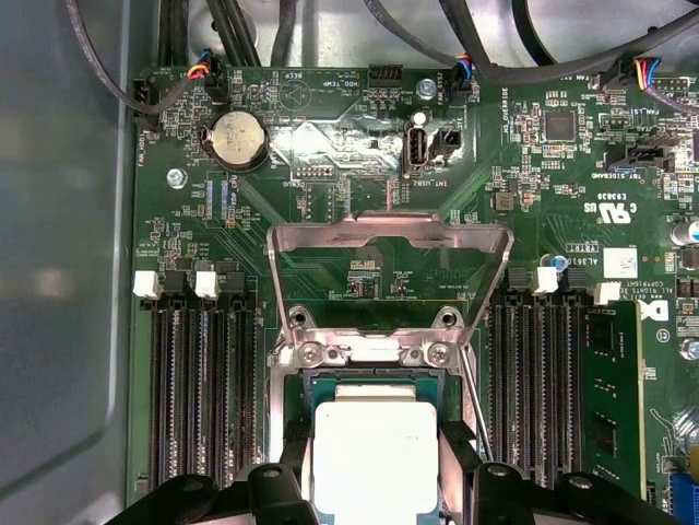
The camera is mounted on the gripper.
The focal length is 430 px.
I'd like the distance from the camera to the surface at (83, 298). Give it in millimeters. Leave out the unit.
136
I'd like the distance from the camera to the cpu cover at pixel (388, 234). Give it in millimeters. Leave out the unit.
159
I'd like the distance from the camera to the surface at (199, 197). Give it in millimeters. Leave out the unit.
162
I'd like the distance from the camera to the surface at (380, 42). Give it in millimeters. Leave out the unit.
181
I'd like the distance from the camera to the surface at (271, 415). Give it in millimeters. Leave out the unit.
157
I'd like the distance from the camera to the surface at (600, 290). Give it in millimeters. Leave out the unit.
143
